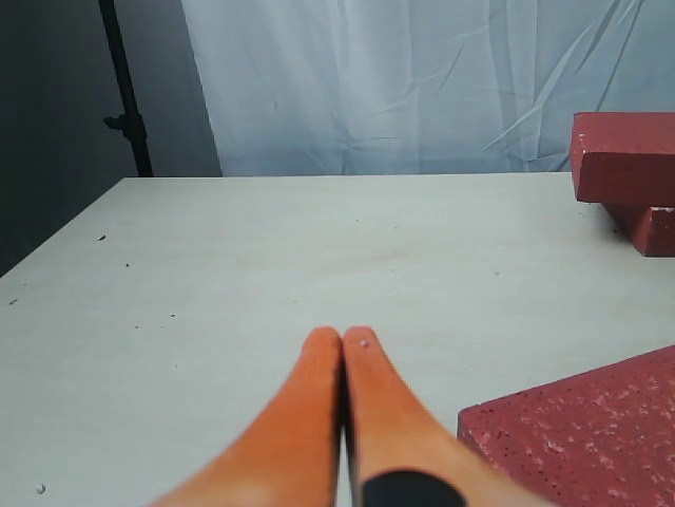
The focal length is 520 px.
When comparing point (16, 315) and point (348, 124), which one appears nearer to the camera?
point (16, 315)

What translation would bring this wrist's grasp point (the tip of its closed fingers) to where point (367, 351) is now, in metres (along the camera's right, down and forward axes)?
(0.005, -0.008, -0.017)

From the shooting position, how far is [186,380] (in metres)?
0.382

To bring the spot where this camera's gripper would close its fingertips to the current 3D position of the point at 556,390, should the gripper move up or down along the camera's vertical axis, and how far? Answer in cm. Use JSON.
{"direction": "down", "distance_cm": 5.5}

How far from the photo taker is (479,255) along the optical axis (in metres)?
0.504

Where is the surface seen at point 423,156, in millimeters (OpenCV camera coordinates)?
(121, -101, 718)

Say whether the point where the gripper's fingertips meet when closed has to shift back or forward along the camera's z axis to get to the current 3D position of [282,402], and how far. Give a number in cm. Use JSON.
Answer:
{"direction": "back", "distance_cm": 3.6}

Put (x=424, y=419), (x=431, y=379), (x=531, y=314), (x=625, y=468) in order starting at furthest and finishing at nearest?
(x=531, y=314) → (x=431, y=379) → (x=625, y=468) → (x=424, y=419)

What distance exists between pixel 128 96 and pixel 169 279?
0.368 meters

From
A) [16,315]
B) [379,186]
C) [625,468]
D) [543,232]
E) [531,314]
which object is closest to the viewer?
[625,468]

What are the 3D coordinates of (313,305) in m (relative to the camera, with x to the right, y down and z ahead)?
(-0.019, 0.066, 0.450)

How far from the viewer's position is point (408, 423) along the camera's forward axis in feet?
0.254

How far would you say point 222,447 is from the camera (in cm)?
32.8

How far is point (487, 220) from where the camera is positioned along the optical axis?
1.852 ft

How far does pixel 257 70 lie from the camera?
2.301 ft

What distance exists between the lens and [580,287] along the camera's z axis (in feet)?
1.467

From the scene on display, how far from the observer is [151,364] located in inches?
15.76

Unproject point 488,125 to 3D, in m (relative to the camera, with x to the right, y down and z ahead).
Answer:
(0.201, -0.138, 0.685)

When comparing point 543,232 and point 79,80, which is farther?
point 79,80

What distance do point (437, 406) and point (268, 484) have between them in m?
0.303

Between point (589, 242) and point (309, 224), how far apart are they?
0.287 meters

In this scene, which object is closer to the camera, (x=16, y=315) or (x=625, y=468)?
(x=625, y=468)

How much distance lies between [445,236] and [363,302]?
5.56 inches

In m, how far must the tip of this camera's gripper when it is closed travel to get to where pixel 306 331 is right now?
0.306

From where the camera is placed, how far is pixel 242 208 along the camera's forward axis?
2.081 ft

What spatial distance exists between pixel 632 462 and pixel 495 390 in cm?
11.3

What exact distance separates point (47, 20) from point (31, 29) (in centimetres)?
2.9
